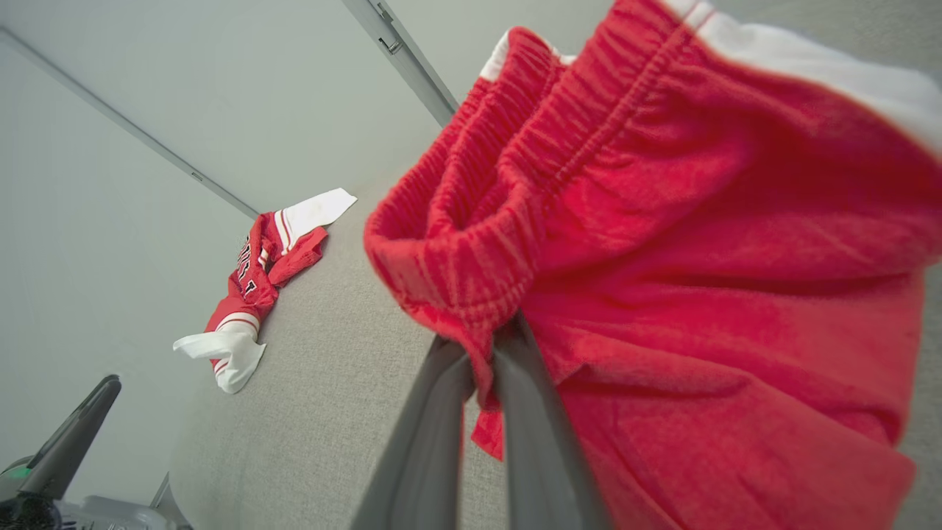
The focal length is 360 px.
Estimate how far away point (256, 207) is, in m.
1.247
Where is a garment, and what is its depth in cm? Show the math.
Location: (280, 252)
Edges: (211, 361), (322, 193)
Size in pixels = √((322 − 211)² + (361 − 193)²) = 201 px
Actual size ≈ 25.8 cm
Depth = focal length × actual size ÷ size in pixels = 360 × 25.8 ÷ 201 = 46.2 cm
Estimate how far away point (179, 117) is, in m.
0.952
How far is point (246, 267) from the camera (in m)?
0.479
